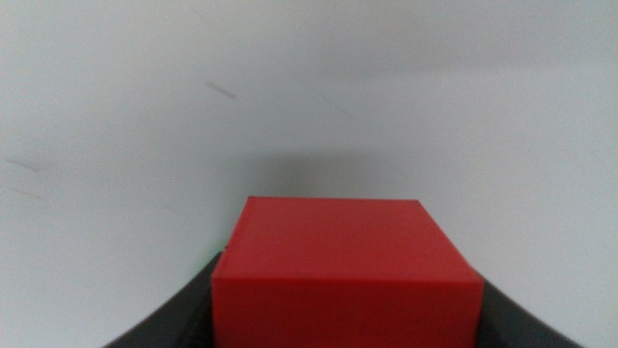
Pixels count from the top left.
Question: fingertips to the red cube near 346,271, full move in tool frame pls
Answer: Right 0.2 centimetres, up 2.4 centimetres, back 2.7 centimetres

